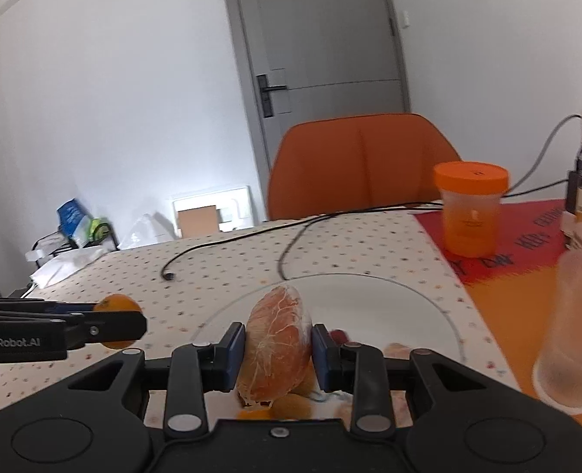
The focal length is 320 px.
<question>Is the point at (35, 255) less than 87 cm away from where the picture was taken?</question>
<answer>no</answer>
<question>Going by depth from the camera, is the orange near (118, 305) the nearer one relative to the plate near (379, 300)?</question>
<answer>yes</answer>
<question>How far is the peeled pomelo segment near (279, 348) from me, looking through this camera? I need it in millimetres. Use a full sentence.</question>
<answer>Looking through the camera, the peeled pomelo segment near (279, 348) is about 125 mm away.</answer>
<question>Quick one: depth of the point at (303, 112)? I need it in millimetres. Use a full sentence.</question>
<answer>The camera sees the point at (303, 112) at a depth of 1635 mm.</answer>
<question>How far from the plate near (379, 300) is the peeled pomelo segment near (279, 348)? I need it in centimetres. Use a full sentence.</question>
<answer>The distance from the peeled pomelo segment near (279, 348) to the plate near (379, 300) is 17.6 cm.</answer>
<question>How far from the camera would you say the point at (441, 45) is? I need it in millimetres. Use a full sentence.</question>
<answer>The point at (441, 45) appears at a camera distance of 1063 mm.</answer>
